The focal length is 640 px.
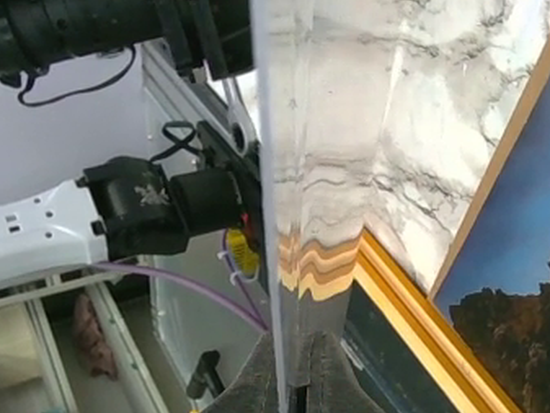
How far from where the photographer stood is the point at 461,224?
36.3cm

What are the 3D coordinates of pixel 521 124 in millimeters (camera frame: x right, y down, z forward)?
(121, -40, 308)

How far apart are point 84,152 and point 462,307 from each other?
64.0cm

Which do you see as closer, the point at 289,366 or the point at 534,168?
the point at 289,366

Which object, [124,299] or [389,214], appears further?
[124,299]

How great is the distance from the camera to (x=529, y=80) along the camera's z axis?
298mm

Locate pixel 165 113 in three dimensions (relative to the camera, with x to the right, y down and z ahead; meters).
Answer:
(-0.134, -0.114, 0.821)

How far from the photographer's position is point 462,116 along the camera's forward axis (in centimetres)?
34.8

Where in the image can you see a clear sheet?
[327, 105]

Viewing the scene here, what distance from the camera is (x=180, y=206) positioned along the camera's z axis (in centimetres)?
60.6

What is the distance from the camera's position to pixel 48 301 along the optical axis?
319.2 cm

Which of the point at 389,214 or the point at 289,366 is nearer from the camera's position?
the point at 289,366

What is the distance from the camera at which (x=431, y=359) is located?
1.272 ft

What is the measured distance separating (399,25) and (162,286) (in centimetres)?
77.1

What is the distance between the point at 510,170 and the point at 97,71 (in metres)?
0.63

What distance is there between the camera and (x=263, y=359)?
116mm

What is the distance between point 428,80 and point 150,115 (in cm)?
57.3

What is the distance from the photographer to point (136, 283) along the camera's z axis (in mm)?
3238
